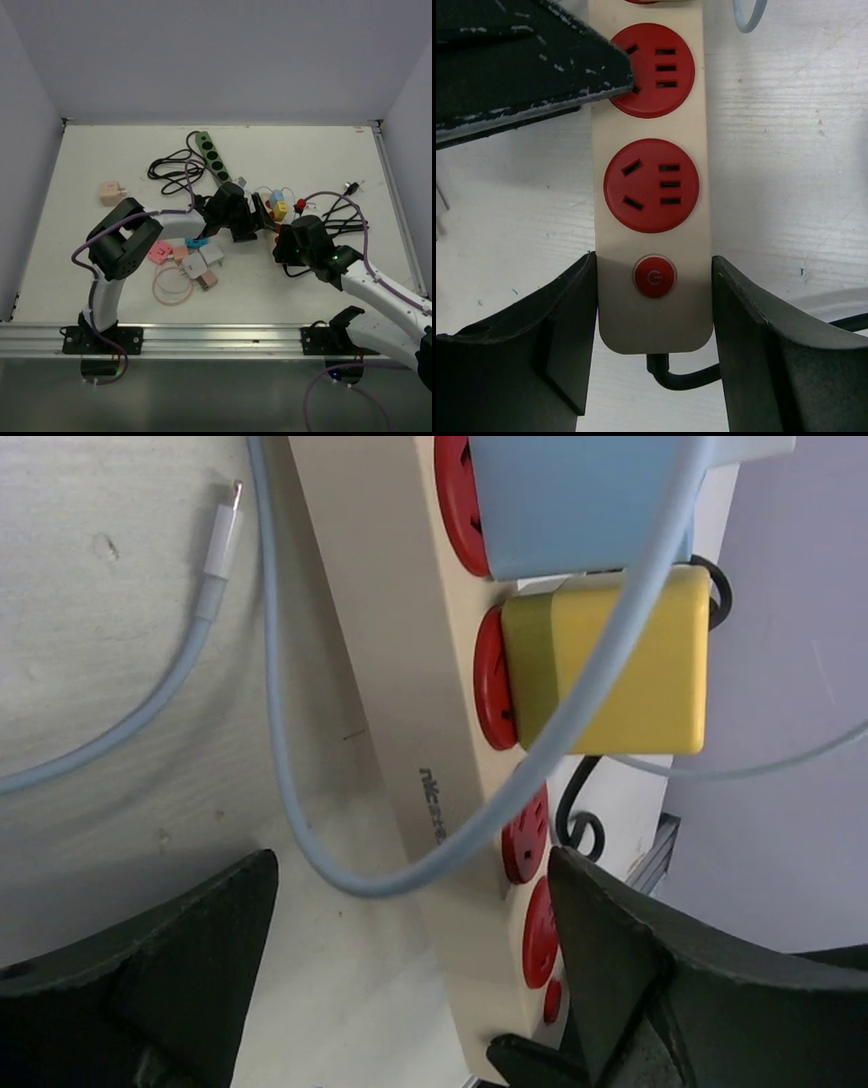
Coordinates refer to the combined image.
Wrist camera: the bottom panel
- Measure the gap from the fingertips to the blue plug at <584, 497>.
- 9.6 cm
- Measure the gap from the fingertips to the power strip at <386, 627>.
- 6.5 cm
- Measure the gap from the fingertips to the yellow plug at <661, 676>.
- 7.9 cm
